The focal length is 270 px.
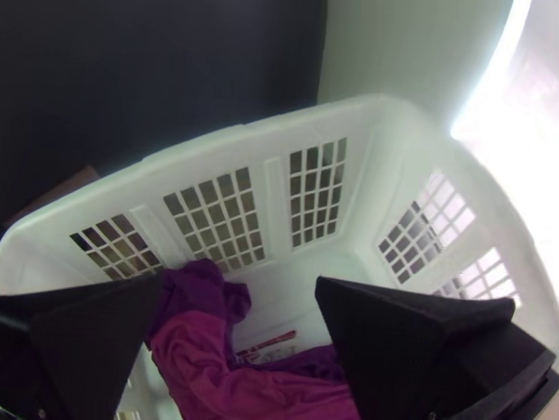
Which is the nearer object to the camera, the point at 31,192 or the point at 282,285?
the point at 282,285

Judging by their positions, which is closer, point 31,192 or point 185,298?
point 185,298

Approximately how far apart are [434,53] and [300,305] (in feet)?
1.913

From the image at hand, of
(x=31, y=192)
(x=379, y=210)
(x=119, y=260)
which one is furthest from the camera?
(x=31, y=192)

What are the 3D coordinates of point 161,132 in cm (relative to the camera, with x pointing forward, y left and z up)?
(82.5, 39.7, 26.9)

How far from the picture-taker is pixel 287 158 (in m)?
0.297

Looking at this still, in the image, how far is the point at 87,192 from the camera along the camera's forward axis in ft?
0.734

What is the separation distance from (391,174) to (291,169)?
0.144 metres

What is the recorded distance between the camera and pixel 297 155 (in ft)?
0.991

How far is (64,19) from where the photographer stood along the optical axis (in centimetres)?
35.8

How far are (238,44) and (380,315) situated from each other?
82.0cm

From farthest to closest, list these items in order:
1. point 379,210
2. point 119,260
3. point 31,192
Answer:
point 31,192 > point 379,210 > point 119,260

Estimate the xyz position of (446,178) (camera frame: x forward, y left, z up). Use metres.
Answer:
(0.273, -0.200, 0.037)

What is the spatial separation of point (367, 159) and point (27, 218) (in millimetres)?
437

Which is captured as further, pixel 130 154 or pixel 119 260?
pixel 130 154

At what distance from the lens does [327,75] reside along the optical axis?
0.885 meters

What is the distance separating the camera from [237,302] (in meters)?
0.390

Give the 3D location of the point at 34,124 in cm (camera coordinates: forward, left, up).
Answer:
(51.3, 70.9, 26.8)

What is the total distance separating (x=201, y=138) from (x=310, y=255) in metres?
0.283

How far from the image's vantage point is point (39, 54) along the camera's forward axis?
0.380m

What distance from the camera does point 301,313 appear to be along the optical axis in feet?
1.348

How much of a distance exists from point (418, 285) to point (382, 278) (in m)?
0.078

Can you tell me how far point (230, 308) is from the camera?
1.242 feet
